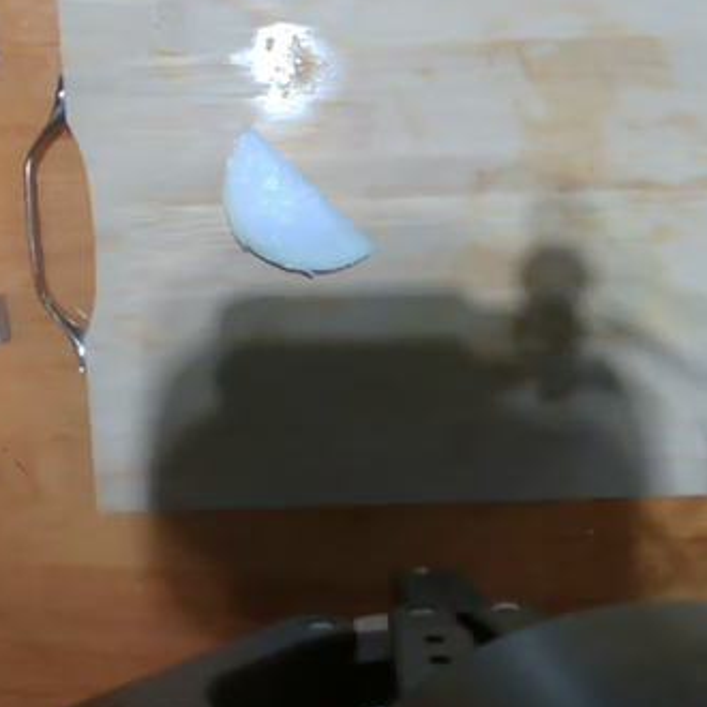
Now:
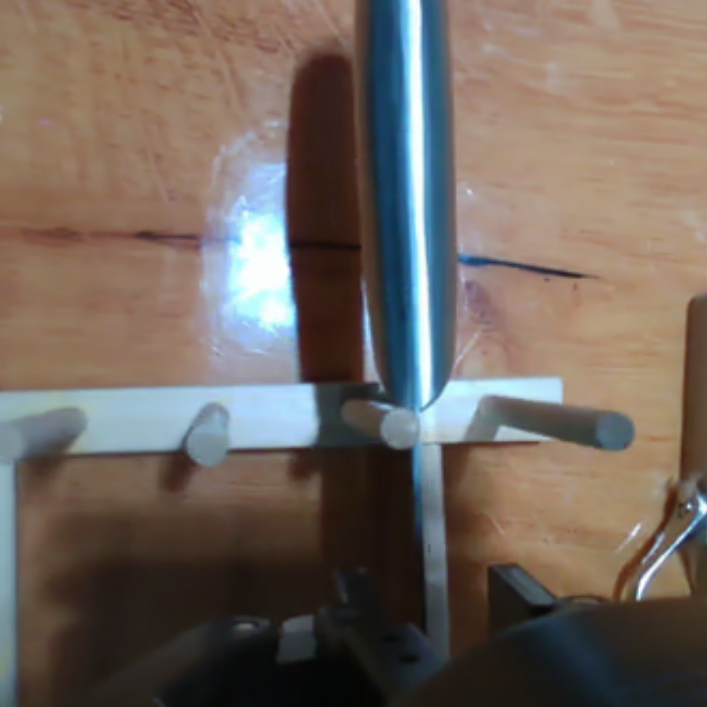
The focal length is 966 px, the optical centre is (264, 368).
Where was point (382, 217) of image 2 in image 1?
out of view
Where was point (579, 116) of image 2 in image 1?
out of view
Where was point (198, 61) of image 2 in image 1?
out of view
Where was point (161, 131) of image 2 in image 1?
out of view
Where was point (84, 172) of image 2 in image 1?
out of view
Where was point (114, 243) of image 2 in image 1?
out of view
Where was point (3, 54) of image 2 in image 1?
out of view
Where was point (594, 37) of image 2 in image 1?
out of view
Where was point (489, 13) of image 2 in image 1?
out of view
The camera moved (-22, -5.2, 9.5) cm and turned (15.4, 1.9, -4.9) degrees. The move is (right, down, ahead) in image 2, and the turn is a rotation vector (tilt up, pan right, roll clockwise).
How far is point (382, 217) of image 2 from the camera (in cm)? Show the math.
Match in image 1: out of view, so can't triangulate
Estimated depth ≈ 21.3 cm
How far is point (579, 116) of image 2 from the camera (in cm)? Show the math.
Match in image 1: out of view, so can't triangulate
Estimated depth ≈ 31.7 cm
